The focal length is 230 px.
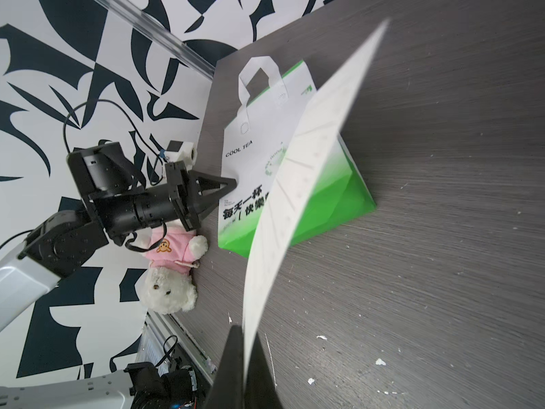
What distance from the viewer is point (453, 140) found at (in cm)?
28.1

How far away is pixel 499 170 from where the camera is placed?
252 millimetres

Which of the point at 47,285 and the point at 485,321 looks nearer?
the point at 485,321

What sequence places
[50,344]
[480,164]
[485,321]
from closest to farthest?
[485,321] → [480,164] → [50,344]

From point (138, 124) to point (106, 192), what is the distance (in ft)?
1.36

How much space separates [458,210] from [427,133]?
9.3cm

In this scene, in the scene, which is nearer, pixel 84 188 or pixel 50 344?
pixel 84 188

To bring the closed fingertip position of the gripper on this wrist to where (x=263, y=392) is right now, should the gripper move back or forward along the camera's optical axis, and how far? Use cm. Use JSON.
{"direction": "back", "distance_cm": 3.3}

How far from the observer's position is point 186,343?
0.54 metres

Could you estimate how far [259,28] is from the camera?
56.1cm

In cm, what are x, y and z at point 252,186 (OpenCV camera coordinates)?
(-3.2, -2.4, 33.7)

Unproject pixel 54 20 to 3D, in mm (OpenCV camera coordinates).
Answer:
(-491, -386, 469)

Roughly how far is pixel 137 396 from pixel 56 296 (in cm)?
36.8

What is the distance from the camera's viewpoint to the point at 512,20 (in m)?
0.27

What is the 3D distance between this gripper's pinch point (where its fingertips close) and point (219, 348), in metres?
0.46

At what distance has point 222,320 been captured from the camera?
1.582 feet

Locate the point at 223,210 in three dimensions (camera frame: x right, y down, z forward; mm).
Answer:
(-79, 8, 352)

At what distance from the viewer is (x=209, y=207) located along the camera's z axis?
346 mm

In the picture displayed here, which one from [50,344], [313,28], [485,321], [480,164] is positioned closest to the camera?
[485,321]

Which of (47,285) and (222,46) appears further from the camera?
(222,46)

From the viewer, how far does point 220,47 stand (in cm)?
65.3

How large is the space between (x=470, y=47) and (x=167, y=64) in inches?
26.88

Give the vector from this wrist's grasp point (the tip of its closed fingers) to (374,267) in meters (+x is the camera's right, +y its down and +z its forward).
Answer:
(0.138, 0.024, 0.215)

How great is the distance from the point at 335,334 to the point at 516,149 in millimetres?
274

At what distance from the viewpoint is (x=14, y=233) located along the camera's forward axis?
0.47 metres

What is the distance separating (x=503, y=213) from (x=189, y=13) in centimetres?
71.0

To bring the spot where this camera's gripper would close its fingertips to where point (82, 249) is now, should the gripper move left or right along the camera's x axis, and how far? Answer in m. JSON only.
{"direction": "left", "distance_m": 0.249}
